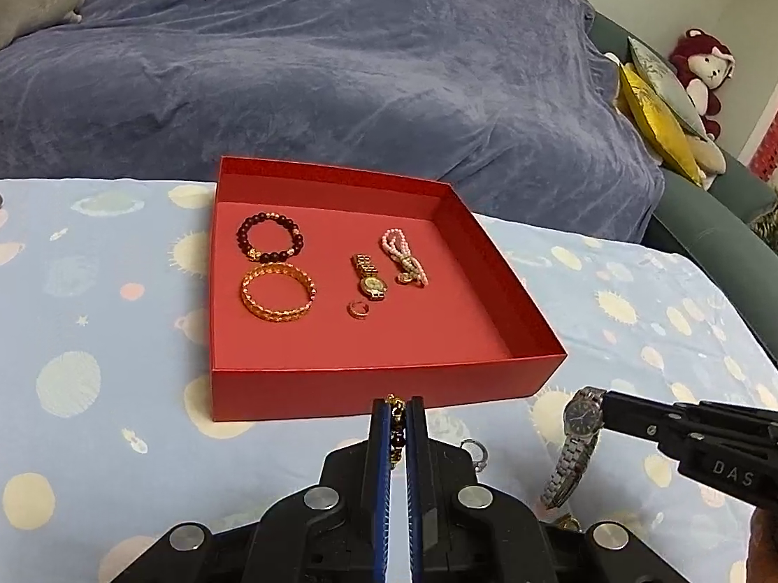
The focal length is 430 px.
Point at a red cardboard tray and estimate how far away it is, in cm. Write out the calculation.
Pixel: (459, 339)
Endpoints: (209, 288), (523, 288)
Size in the image = 523 - 209 = 314 px
Physical size: about 24.9 cm
Distance = focal length * physical size / size in the image = 430 * 24.9 / 314 = 34.1 cm
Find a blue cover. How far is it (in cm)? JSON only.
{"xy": [253, 21], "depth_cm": 88.8}
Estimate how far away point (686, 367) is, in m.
0.444
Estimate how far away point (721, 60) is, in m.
1.536
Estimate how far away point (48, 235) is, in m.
0.275
